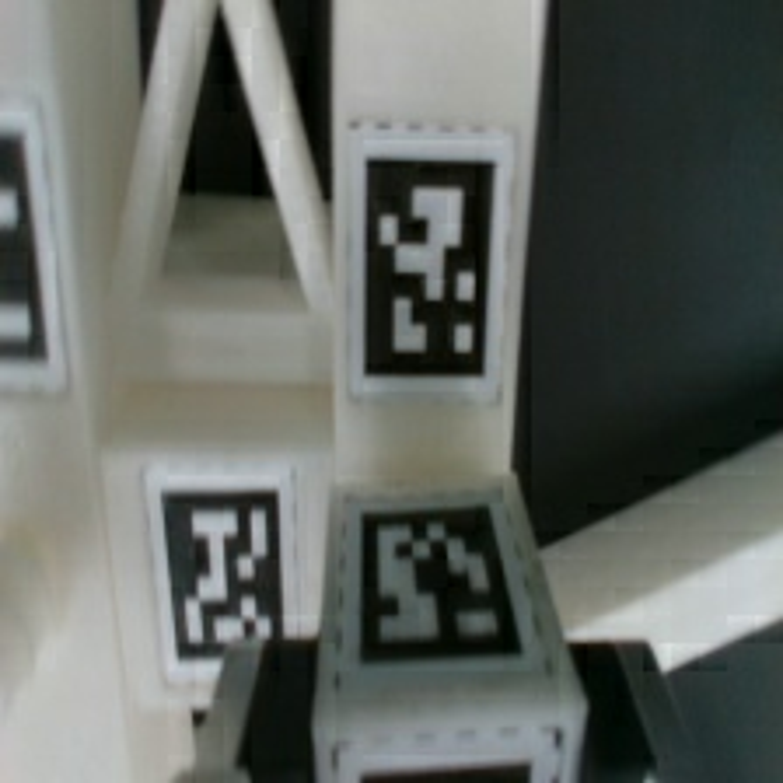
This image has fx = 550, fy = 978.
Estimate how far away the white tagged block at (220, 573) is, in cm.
9.4
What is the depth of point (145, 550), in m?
0.10
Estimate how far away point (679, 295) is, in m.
0.20
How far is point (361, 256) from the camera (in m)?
0.09
